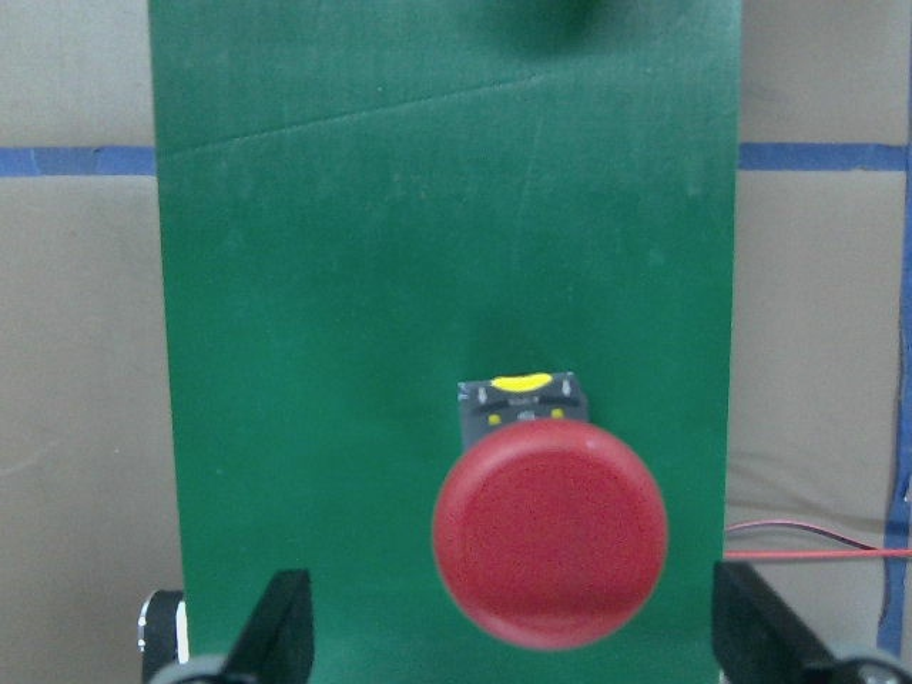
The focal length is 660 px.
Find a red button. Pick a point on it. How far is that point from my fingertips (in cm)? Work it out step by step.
Where the fingertips would meet: pixel (507, 580), depth ≈ 16.0 cm
Red button: pixel (552, 527), depth ≈ 15.3 cm
Forward = object depth - fingertip depth = 15.3 - 16.0 = -0.7 cm
Right of the fingertips ≈ 1.0 cm
Down from the fingertips ≈ -1.5 cm
Straight-line distance = √(forward² + right² + down²) = √((-0.7)² + 1.0² + (-1.5)²) = 1.9 cm
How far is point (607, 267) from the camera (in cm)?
17.4
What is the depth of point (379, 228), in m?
0.17
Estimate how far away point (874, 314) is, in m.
0.25
